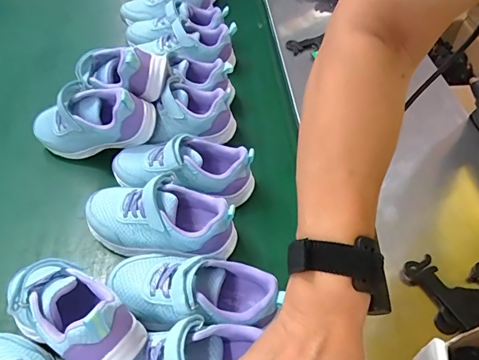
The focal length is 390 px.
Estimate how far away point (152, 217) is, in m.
0.406
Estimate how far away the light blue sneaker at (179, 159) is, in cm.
49.1
